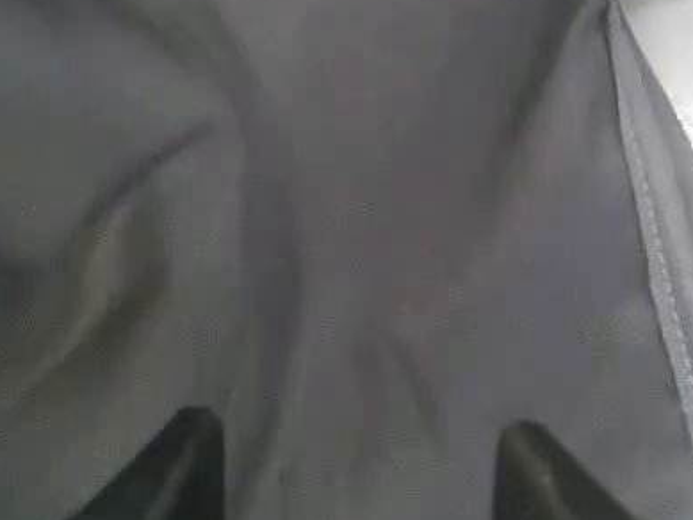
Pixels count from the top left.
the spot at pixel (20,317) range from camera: 23.7 cm
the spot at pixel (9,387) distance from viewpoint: 23.1 cm
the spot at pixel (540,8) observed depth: 25.2 cm
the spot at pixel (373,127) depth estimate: 24.6 cm
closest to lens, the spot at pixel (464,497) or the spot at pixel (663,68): The spot at pixel (464,497)
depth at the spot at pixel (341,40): 24.9 cm
